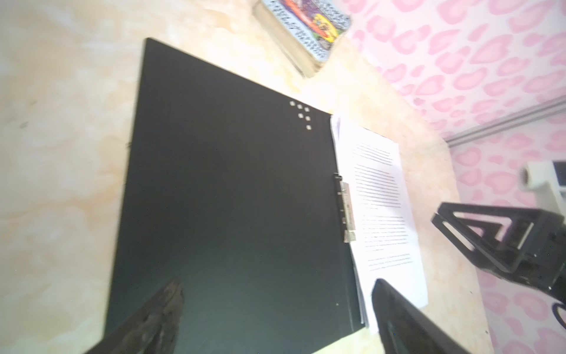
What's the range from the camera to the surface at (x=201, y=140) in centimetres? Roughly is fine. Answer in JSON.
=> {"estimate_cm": 20}
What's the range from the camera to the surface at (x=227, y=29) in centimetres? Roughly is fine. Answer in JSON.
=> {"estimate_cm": 26}
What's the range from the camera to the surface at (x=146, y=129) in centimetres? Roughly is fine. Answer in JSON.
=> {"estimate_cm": 18}
